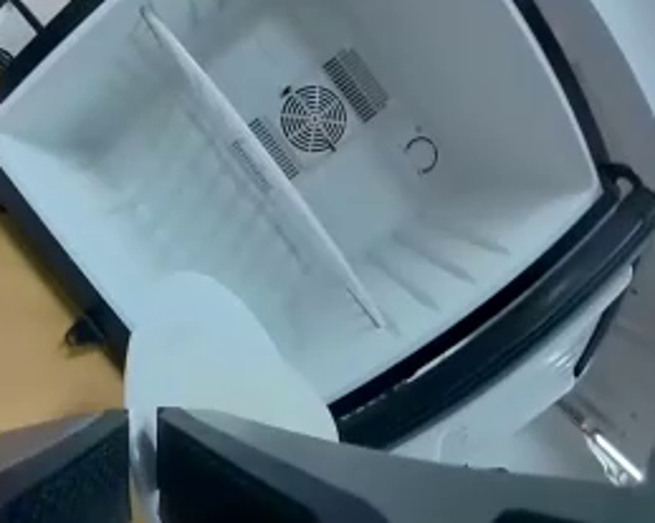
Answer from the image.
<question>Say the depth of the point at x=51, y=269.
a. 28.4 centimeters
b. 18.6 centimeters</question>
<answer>a</answer>
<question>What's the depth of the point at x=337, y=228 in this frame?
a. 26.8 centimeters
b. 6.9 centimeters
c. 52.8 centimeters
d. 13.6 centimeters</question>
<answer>c</answer>
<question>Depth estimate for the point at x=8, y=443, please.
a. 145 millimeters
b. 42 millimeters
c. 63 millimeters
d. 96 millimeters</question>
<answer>c</answer>
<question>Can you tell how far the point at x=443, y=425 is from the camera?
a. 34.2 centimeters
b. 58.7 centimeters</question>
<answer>a</answer>
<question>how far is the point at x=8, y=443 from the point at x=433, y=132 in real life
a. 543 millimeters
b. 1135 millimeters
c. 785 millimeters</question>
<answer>a</answer>
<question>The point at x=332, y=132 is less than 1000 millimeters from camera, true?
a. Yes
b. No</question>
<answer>a</answer>
